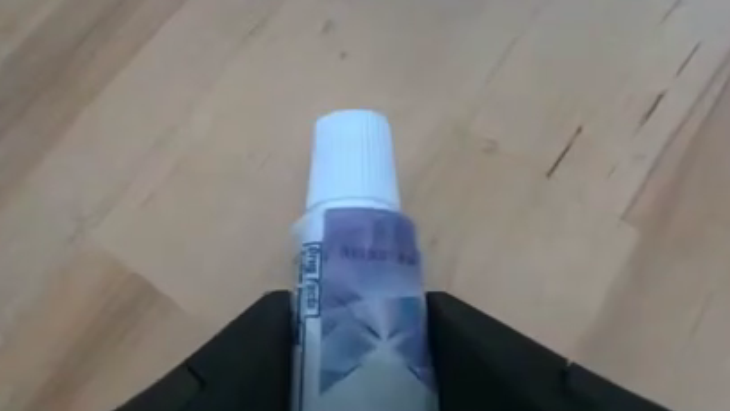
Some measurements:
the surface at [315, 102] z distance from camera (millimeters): 128
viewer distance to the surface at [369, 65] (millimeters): 132
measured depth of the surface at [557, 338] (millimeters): 113
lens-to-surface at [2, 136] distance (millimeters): 123
